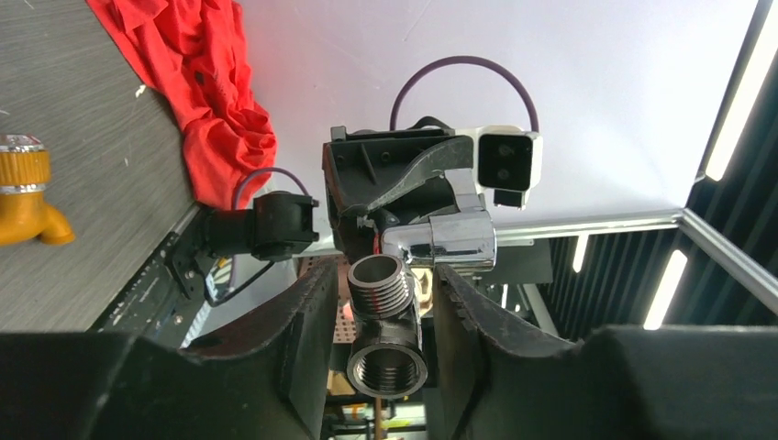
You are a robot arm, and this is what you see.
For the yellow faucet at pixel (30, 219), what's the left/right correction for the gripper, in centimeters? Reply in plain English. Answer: The left/right displacement of the yellow faucet at pixel (30, 219) relative to the tool tip is 24.1 cm left.
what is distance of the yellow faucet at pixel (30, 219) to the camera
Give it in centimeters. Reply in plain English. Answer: The estimated depth of the yellow faucet at pixel (30, 219) from the camera is 26.6 cm.
